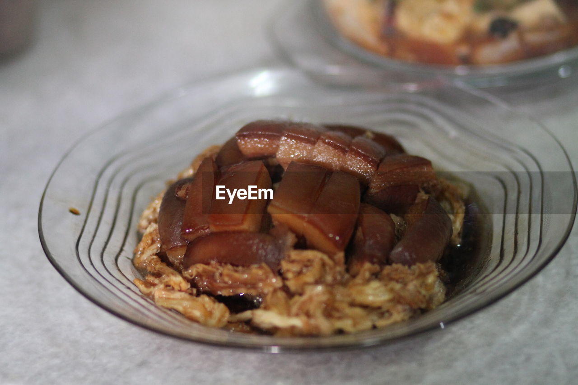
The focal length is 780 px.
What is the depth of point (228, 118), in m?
0.496
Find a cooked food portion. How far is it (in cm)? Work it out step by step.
Location: (302, 234)
Edges: (138, 245), (462, 220)
Span in pixels = sqrt((462 - 138)^2 + (245 - 220)^2) = 325 px
True span: about 15.0 cm
Depth = focal length * true span / span in pixels = 780 * 15.0 / 325 = 36.0 cm
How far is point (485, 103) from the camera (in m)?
0.466
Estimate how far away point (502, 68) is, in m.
0.518
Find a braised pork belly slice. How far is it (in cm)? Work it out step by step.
Location: (235, 249)
Edges: (186, 252), (285, 247)
Span in pixels = sqrt((285 - 186)^2 + (252 - 247)^2) = 99 px
True span: about 4.5 cm
Depth = focal length * true span / span in pixels = 780 * 4.5 / 99 = 35.5 cm
